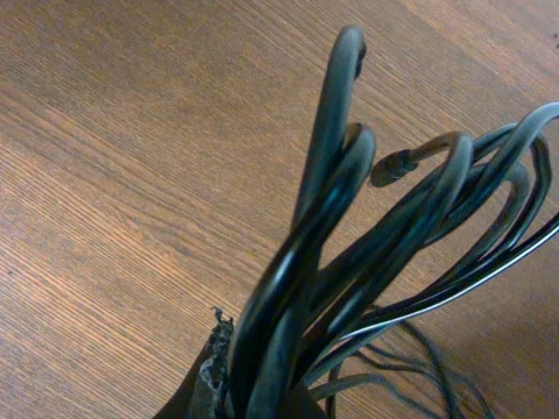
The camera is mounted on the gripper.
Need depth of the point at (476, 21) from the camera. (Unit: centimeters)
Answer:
35 centimeters
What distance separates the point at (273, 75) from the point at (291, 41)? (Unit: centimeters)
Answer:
3 centimeters
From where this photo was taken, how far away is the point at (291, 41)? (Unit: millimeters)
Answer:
295 millimeters
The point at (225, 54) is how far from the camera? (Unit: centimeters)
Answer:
28 centimeters
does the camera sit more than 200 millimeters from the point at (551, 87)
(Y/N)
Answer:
Y
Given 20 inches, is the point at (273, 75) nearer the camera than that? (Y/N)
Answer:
Y
